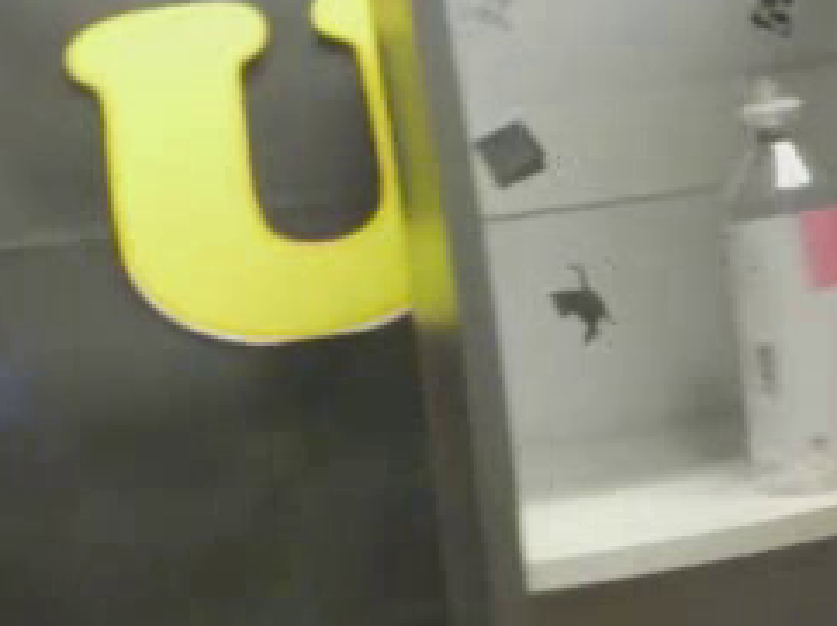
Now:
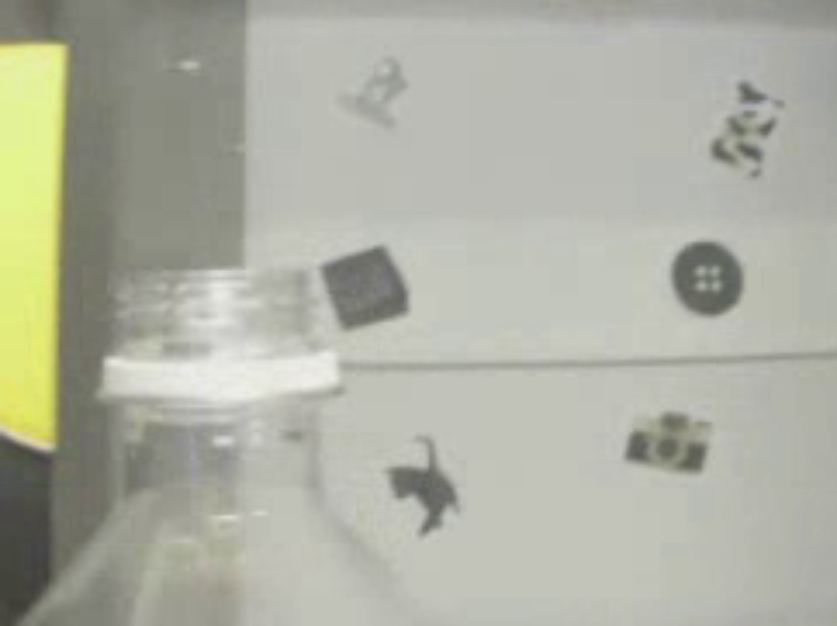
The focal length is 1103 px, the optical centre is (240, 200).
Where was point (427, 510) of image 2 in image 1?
[586, 323]
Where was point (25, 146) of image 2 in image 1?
[198, 91]
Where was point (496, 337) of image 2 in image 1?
[616, 180]
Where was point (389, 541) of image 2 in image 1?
[560, 353]
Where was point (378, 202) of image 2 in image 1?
[508, 88]
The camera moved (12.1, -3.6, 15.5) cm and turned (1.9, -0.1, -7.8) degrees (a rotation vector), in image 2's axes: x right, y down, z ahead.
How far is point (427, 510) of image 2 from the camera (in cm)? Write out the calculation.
Match in image 1: (586, 323)
Lens distortion: too large to triangulate
Depth by eye ≈ 55.6 cm
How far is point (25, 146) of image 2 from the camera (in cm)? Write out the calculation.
Match in image 1: (198, 91)
Lens distortion: too large to triangulate
Depth by eye ≈ 79.2 cm
